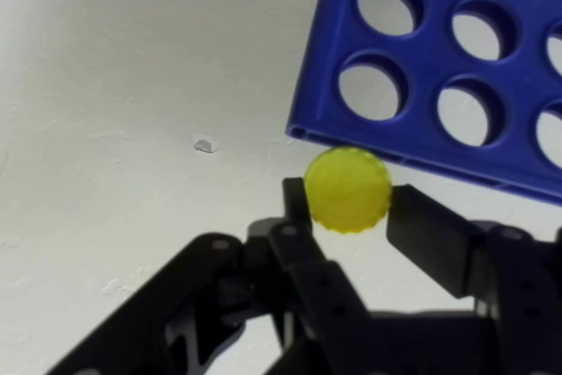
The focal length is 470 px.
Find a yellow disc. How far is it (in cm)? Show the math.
Location: (347, 186)
Edges: (342, 147), (354, 232)
Apparent size = √((354 - 342)² + (232 - 147)²) = 86 px
Actual size ≈ 3.0 cm
Distance from the camera = focal length · actual size / apparent size = 470 · 3.0 / 86 = 16.4 cm
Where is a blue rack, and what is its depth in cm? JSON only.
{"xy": [524, 82], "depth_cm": 16.6}
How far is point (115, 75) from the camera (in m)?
0.34
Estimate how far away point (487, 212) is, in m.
0.35
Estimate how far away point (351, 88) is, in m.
0.36
